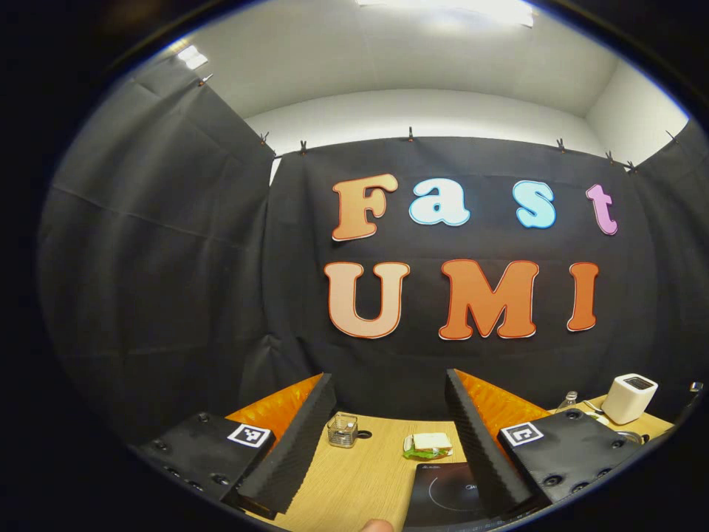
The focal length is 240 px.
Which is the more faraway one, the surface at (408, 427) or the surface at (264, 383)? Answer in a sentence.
I'd go with the surface at (264, 383).

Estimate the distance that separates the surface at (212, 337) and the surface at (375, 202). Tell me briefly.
0.839 m

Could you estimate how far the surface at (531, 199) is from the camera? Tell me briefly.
0.704 m from the camera.

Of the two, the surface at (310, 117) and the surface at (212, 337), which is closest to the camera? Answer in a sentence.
The surface at (212, 337) sits closer.

